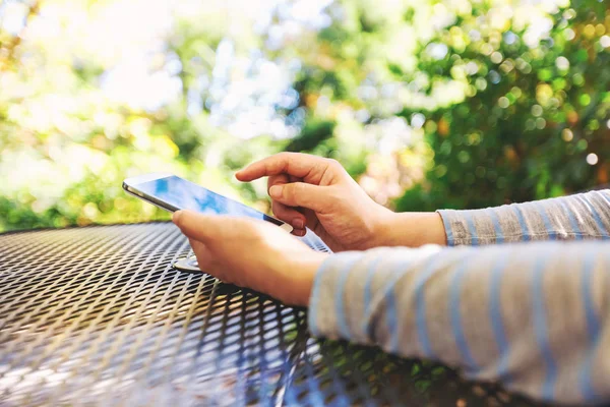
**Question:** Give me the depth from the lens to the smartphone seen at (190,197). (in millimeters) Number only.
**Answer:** 527

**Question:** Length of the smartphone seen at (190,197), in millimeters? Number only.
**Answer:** 135

